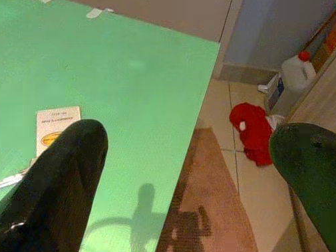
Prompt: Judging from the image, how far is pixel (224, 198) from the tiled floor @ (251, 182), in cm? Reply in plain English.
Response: approx 11.4 centimetres

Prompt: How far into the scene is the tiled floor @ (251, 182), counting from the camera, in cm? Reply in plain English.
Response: About 89.1 centimetres.

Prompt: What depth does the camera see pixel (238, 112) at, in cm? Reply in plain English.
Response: Estimated at 101.1 centimetres.

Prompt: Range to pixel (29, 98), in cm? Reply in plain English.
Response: The camera is 34.3 centimetres from pixel (29, 98).

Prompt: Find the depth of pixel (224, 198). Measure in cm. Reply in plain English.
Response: It's about 85.1 centimetres away.

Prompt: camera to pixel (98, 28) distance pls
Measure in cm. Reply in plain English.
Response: Roughly 46.4 centimetres.

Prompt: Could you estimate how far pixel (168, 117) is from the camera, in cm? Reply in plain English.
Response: 35.3 centimetres or so.

